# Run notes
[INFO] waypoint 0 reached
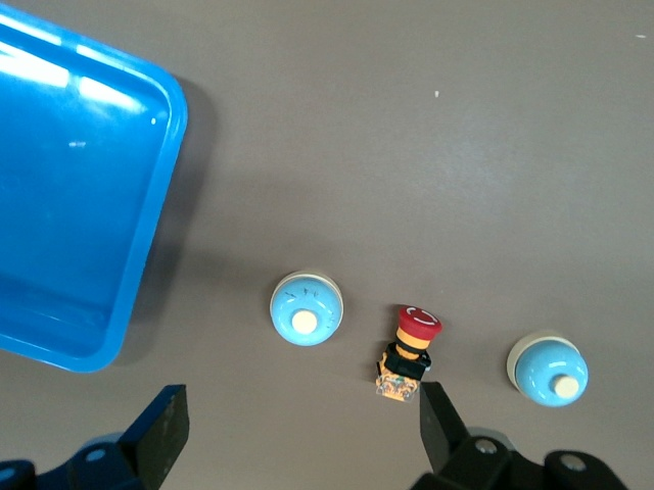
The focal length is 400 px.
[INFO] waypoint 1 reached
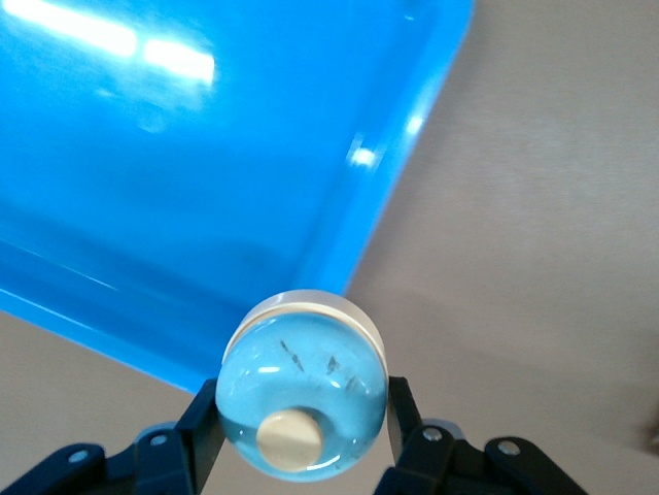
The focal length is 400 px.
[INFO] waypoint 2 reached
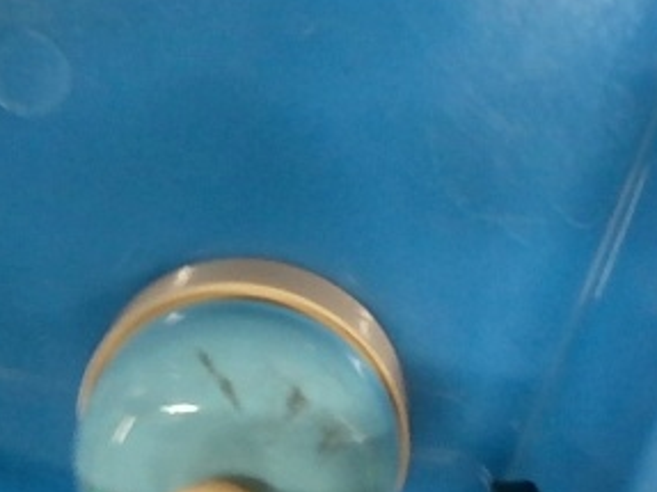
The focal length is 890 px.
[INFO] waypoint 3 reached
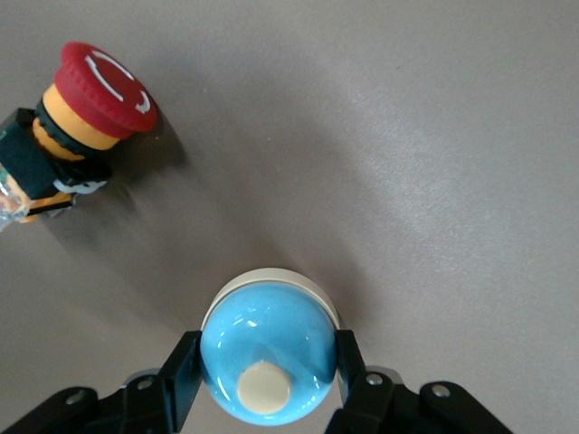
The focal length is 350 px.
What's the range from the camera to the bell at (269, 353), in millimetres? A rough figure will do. 124 mm
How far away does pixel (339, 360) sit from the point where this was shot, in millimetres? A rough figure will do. 140 mm
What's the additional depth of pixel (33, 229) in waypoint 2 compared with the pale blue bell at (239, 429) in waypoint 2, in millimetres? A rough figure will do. 28 mm
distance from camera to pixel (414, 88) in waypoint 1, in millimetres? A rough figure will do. 185 mm
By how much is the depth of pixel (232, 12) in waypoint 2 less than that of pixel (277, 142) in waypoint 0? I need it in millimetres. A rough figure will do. 170 mm
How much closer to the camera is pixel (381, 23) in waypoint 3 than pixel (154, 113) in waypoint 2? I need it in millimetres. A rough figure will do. 29 mm
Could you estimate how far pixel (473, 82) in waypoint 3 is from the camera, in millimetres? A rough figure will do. 139 mm
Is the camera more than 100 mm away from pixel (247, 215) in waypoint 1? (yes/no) yes
